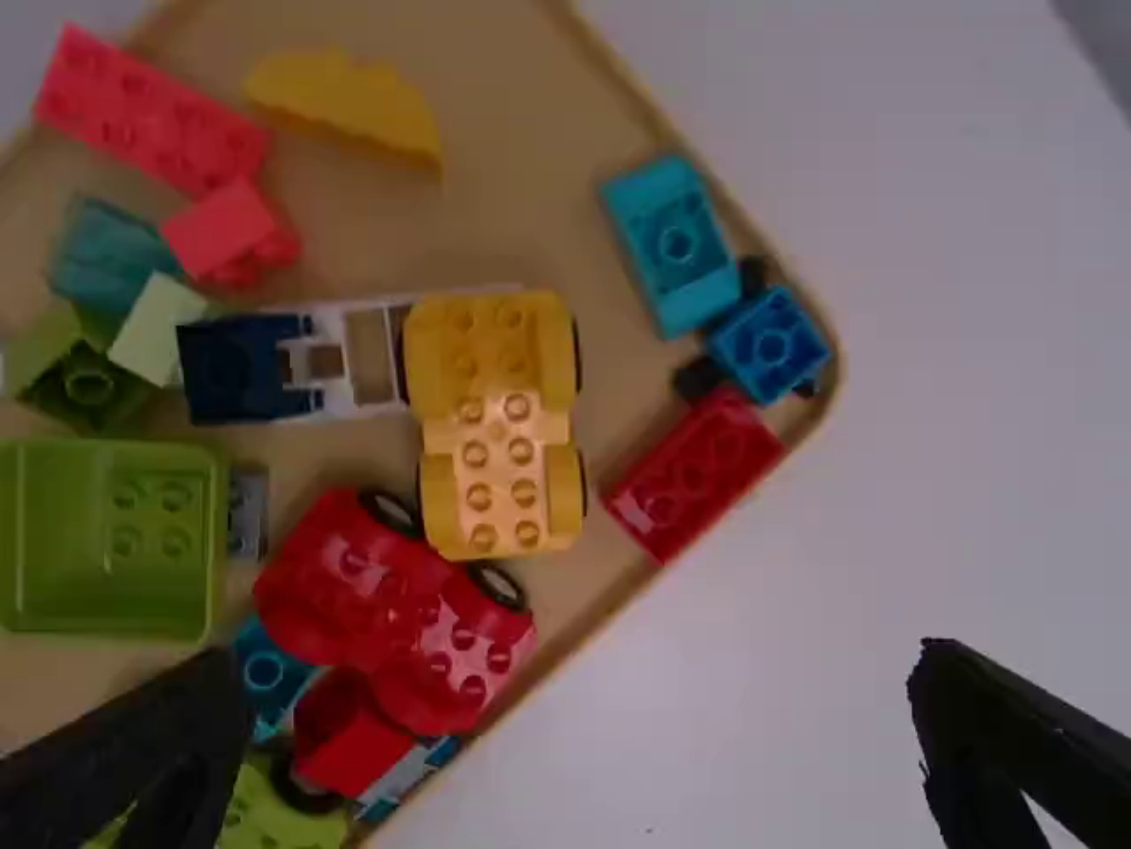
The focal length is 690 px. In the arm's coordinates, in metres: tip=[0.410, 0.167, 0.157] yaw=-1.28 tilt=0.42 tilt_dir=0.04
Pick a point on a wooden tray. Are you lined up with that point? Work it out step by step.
Wooden tray: at (532, 61)
Where the gripper would land: (535, 506)
Error right in the picture ~ 0.000 m
Error up in the picture ~ 0.162 m
Picture right, in the arm's axes = (cos(yaw), sin(yaw)) = (cos(-1.28), sin(-1.28)) = (0.287, -0.958)
Picture up, in the arm's axes = (-sin(yaw), cos(yaw)) = (0.958, 0.287)
Move = error right * picture right + error up * picture up = 0.000 * (0.287, -0.958) + 0.162 * (0.958, 0.287) = (0.155, 0.046) m
Target = tip + move = (0.410, 0.167) + (0.155, 0.046) = (0.565, 0.213) m
Length of the move = sqrt(0.155**2 + 0.046**2) = 0.162 m
Lined up (within 0.02 m)? 0.162 >= 0.02, so no
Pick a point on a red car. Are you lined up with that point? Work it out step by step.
Red car: at (398, 611)
Where the gripper would land: (535, 506)
Error right in the picture ~ -0.049 m
Error up in the picture ~ -0.037 m
Picture right, in the arm's axes = (cos(yaw), sin(yaw)) = (cos(-1.28), sin(-1.28)) = (0.287, -0.958)
Picture up, in the arm's axes = (-sin(yaw), cos(yaw)) = (0.958, 0.287)
Move = error right * picture right + error up * picture up = -0.049 * (0.287, -0.958) + (-0.037) * (0.958, 0.287) = (-0.050, 0.036) m
Target = tip + move = (0.410, 0.167) + (-0.050, 0.036) = (0.360, 0.203) m
Length of the move = sqrt((-0.050)**2 + 0.036**2) = 0.062 m
Lined up (within 0.02 m)? 0.062 >= 0.02, so no
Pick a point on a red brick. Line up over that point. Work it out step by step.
Red brick: at (698, 474)
Where the gripper would land: (535, 506)
Error right in the picture ~ 0.061 m
Error up in the picture ~ 0.009 m
Picture right, in the arm's axes = (cos(yaw), sin(yaw)) = (cos(-1.28), sin(-1.28)) = (0.287, -0.958)
Picture up, in the arm's axes = (-sin(yaw), cos(yaw)) = (0.958, 0.287)
Move = error right * picture right + error up * picture up = 0.061 * (0.287, -0.958) + 0.009 * (0.958, 0.287) = (0.026, -0.056) m
Target = tip + move = (0.410, 0.167) + (0.026, -0.056) = (0.436, 0.111) m
Length of the move = sqrt(0.026**2 + (-0.056)**2) = 0.062 m
Lined up before the move (within 0.02 m)? 0.062 >= 0.02, so no
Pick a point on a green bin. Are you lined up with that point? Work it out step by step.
Green bin: at (112, 540)
Where the gripper would land: (535, 506)
Error right in the picture ~ -0.140 m
Error up in the picture ~ -0.008 m
Picture right, in the arm's axes = (cos(yaw), sin(yaw)) = (cos(-1.28), sin(-1.28)) = (0.287, -0.958)
Picture up, in the arm's axes = (-sin(yaw), cos(yaw)) = (0.958, 0.287)
Move = error right * picture right + error up * picture up = -0.140 * (0.287, -0.958) + (-0.008) * (0.958, 0.287) = (-0.048, 0.132) m
Target = tip + move = (0.410, 0.167) + (-0.048, 0.132) = (0.362, 0.299) m
Length of the move = sqrt((-0.048)**2 + 0.132**2) = 0.140 m
Lined up (within 0.02 m)? 0.140 >= 0.02, so no
